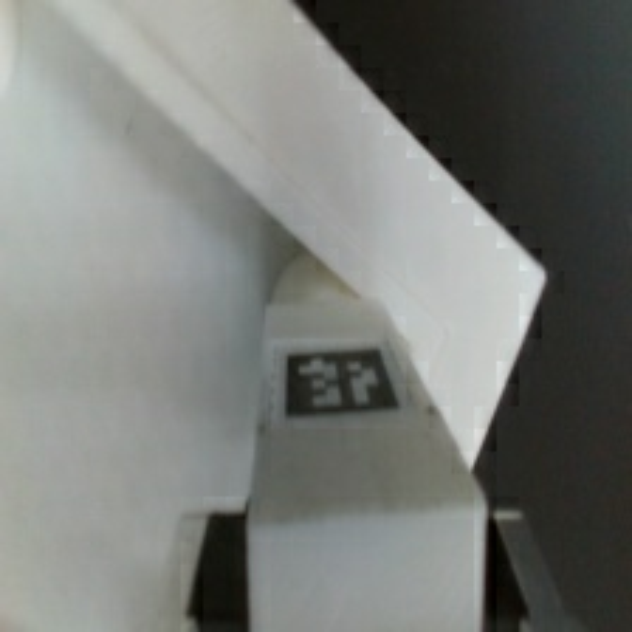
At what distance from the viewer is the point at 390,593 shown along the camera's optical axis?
63 millimetres

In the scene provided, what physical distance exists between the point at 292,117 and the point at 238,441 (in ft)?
0.239

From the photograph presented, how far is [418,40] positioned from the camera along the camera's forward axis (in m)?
0.136

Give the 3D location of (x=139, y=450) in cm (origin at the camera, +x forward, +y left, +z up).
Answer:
(15.4, 6.2, -2.7)

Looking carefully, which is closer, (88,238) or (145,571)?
(88,238)

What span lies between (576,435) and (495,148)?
7.2cm

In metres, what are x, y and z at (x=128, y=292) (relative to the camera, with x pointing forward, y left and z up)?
(0.143, 0.061, 0.003)

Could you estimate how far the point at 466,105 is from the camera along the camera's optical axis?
14.0 cm

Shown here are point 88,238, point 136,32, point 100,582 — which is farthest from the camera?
point 100,582

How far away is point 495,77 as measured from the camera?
139 millimetres

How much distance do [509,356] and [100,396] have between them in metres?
0.129

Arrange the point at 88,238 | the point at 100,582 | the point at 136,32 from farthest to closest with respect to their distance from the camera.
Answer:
the point at 100,582 → the point at 88,238 → the point at 136,32

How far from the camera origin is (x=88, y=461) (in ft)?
0.502

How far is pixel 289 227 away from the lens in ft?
0.378

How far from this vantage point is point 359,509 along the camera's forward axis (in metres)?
0.062

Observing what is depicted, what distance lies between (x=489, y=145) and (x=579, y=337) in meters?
0.054

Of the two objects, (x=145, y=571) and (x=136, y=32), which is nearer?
(x=136, y=32)

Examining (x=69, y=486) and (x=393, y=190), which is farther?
(x=69, y=486)

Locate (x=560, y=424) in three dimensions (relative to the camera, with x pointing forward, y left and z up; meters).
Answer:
(0.165, -0.088, -0.023)

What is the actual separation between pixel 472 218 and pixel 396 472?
6.4 centimetres

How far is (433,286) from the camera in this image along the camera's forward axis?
0.395ft

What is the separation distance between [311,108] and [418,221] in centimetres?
3.2

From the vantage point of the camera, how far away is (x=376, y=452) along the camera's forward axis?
0.070 m
